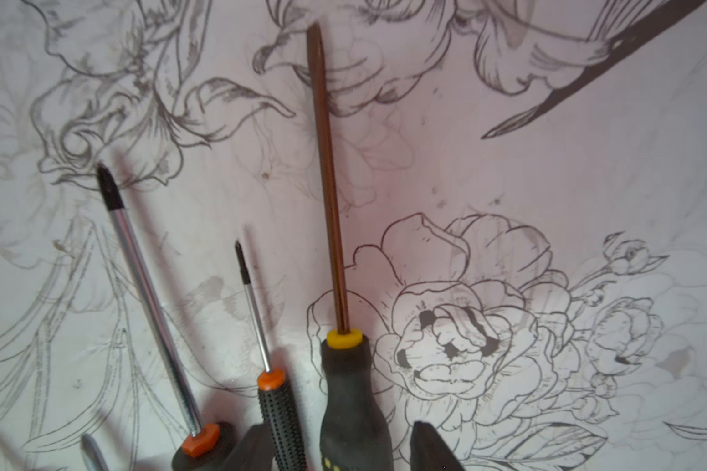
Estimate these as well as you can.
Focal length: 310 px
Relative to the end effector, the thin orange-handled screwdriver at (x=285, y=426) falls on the left.
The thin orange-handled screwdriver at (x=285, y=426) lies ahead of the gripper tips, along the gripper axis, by 21 mm.
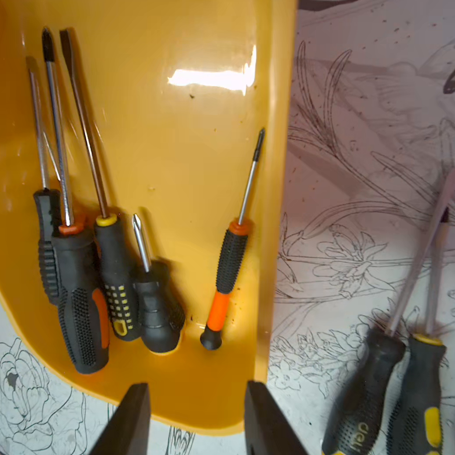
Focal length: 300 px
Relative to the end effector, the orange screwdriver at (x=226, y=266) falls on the right.
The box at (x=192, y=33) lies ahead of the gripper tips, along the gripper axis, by 102 mm.
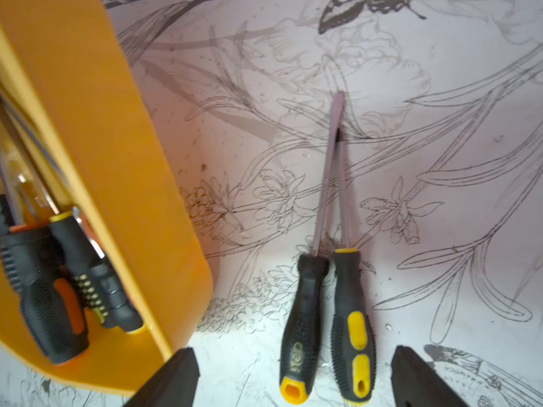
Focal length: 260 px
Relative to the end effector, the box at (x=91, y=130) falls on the left.
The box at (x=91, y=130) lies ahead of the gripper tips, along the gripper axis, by 51 mm.
